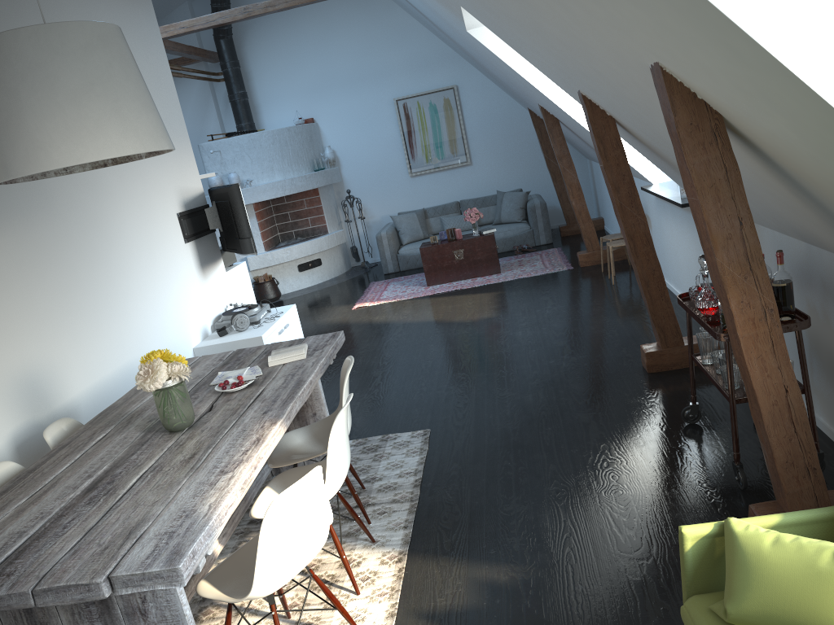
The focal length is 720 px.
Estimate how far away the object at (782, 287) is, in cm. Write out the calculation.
Opposite edges: (776, 250), (791, 316)
Actual size ≈ 29.5 cm
Size in pixels = sqrt((791 - 776)^2 + (316 - 250)^2) = 68 px
Depth = focal length * actual size / size in pixels = 720 * 29.5 / 68 = 312.4 cm
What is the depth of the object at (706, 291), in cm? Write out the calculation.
Opposite edges: (698, 258), (717, 316)
Actual size ≈ 28.8 cm
Size in pixels = sqrt((717 - 698)^2 + (316 - 258)^2) = 61 px
Depth = focal length * actual size / size in pixels = 720 * 28.8 / 61 = 339.9 cm
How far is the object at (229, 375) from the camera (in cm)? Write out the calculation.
Opposite edges: (211, 382), (255, 374)
Actual size ≈ 23.5 cm
Size in pixels = sqrt((255 - 211)^2 + (382 - 374)^2) = 45 px
Depth = focal length * actual size / size in pixels = 720 * 23.5 / 45 = 376.0 cm
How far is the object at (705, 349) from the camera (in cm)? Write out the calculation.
Opposite edges: (702, 328), (709, 365)
Actual size ≈ 19.2 cm
Size in pixels = sqrt((709 - 702)^2 + (365 - 328)^2) = 38 px
Depth = focal length * actual size / size in pixels = 720 * 19.2 / 38 = 363.8 cm
